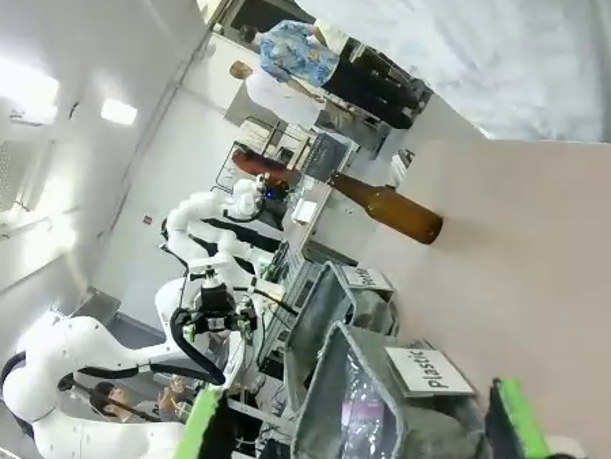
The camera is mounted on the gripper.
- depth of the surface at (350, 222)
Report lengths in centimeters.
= 332.7
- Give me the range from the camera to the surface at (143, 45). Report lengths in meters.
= 4.091
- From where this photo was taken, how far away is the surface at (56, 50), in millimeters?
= 2726
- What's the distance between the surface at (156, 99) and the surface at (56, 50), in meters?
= 2.437
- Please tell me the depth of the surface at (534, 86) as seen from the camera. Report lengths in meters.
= 0.547
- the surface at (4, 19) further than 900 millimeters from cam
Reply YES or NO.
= YES.
